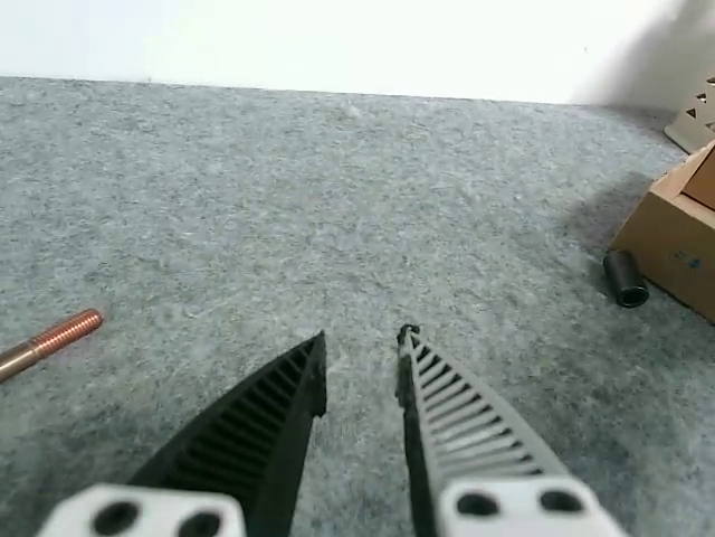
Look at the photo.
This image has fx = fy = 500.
1. Tell me the distance from the viewpoint to the spot at x=326, y=219. (Unit: mm)
305 millimeters
2. which one is more distant the spot at x=363, y=344 or the spot at x=505, y=302
the spot at x=505, y=302
3. How far away does the spot at x=78, y=258 sit from the point where this was shot? (Unit: mm)
245 millimeters
4. Tell me by how much the spot at x=239, y=184 is farther from the camera than the spot at x=169, y=351. (Unit: mm)
99 millimeters
5. does the spot at x=215, y=363 sit further than 400 millimeters away from the lens
Answer yes or no.
no
